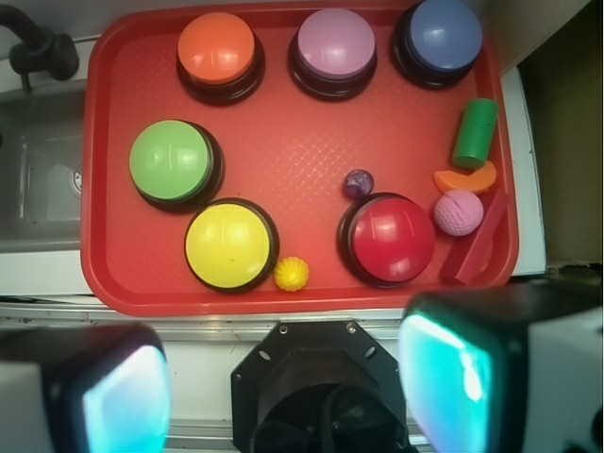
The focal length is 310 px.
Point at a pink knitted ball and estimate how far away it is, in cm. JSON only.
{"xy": [457, 212], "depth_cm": 27.1}
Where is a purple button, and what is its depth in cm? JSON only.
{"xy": [335, 44], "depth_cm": 27.9}
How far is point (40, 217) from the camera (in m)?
0.31
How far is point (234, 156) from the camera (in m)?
0.30
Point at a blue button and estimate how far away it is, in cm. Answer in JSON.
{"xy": [439, 37], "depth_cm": 27.4}
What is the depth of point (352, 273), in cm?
28.8
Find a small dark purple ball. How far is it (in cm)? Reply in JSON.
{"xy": [358, 182], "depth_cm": 27.8}
